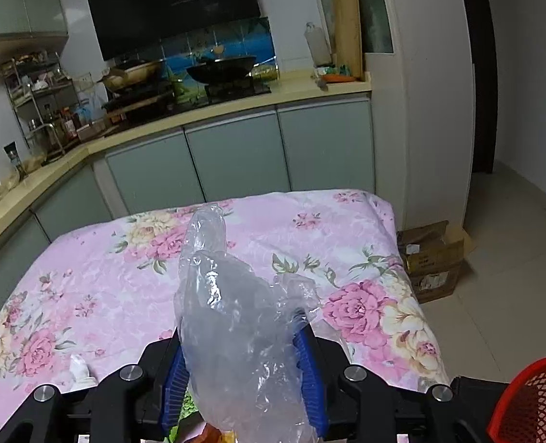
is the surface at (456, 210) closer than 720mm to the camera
No.

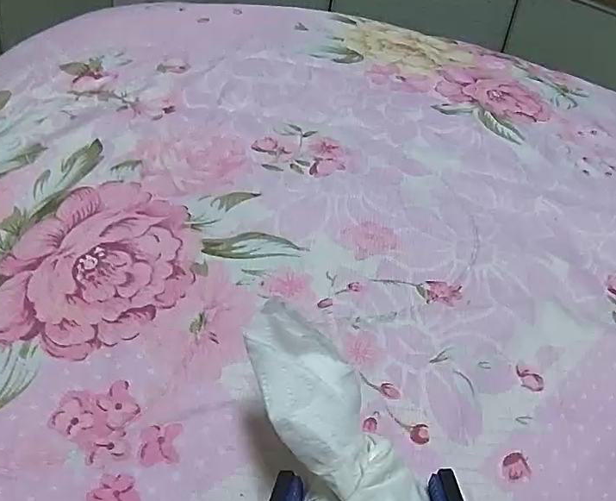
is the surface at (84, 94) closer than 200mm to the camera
No.

